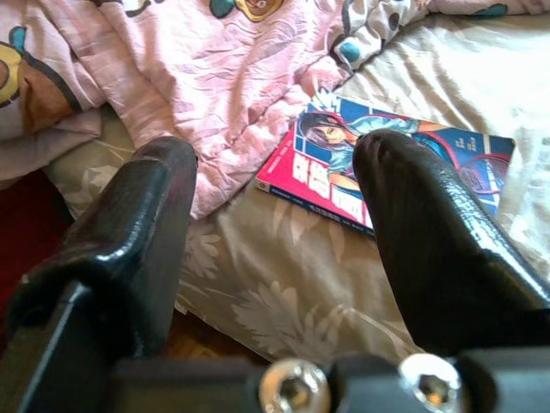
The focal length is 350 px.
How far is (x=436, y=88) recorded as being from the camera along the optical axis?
16.58 inches

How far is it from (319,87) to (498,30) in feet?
1.038

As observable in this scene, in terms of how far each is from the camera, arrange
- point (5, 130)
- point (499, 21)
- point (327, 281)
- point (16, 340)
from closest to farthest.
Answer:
1. point (16, 340)
2. point (327, 281)
3. point (5, 130)
4. point (499, 21)

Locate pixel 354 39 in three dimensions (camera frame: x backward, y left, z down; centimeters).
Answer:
(-44.4, -10.7, -21.3)

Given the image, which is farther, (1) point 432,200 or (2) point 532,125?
(2) point 532,125

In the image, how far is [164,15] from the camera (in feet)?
1.366

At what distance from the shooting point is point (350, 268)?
301mm

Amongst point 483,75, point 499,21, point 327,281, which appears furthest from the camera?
point 499,21

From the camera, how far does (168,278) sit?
0.238 feet

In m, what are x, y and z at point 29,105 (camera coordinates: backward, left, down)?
(-0.361, 0.257, -0.103)

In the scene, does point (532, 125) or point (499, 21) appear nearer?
point (532, 125)

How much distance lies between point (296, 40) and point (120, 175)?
1.337 ft

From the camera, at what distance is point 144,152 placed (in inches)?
3.01

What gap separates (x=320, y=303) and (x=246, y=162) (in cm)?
15.0

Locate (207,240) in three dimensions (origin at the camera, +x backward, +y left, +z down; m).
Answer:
(-0.343, 0.065, 0.038)

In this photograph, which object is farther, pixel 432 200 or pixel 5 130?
pixel 5 130

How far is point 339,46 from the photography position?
44.1cm

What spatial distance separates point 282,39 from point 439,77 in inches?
8.08

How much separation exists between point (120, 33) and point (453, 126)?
0.391 meters

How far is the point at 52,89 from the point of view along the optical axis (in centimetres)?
36.3

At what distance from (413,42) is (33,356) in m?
0.545

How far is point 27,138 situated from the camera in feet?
1.267

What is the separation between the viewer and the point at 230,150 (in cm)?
34.8
